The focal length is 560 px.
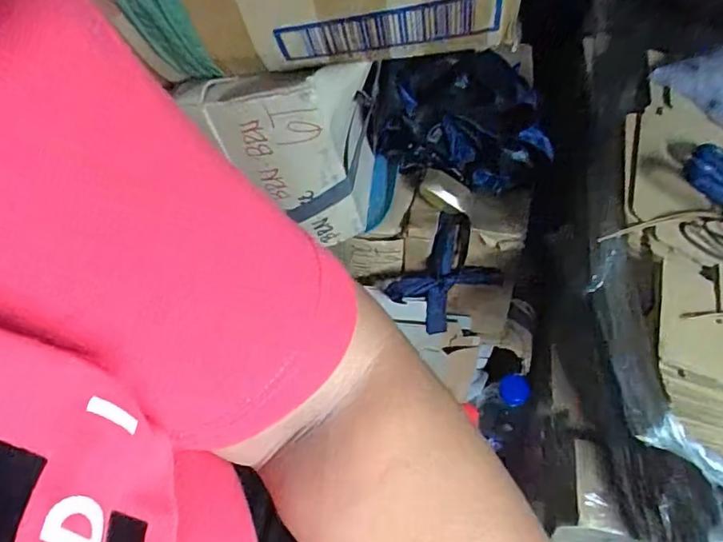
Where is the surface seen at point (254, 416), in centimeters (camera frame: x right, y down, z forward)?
(-3.6, 4.9, 18.7)

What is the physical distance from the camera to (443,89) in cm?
49.2

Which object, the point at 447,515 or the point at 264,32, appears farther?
the point at 264,32

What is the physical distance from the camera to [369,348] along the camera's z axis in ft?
0.688

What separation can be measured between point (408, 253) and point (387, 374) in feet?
1.074

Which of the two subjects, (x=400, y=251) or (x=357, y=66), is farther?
(x=400, y=251)

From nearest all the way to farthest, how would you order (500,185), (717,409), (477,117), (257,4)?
1. (717,409)
2. (257,4)
3. (477,117)
4. (500,185)

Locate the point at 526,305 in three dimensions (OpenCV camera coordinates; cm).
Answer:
(18.4, 3.9, 62.2)

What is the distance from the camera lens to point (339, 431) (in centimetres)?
21.0

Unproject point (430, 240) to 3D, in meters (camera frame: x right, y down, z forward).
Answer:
(0.064, -0.028, 0.514)

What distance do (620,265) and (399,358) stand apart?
0.259 meters

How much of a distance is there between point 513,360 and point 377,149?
0.900 feet

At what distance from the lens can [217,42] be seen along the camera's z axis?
40.0cm

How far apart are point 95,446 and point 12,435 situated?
0.056ft

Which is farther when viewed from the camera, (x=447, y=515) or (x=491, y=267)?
(x=491, y=267)

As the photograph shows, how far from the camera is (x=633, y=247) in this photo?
1.314 ft

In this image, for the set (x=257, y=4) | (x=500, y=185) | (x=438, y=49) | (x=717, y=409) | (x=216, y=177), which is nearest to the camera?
(x=216, y=177)

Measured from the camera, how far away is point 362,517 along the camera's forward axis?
0.200 m

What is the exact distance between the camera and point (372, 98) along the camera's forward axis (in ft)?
1.607

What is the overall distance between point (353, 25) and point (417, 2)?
4.6 centimetres

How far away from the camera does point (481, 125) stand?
491 mm

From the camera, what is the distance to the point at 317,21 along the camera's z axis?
1.264 feet

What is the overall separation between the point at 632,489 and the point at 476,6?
45.0 centimetres
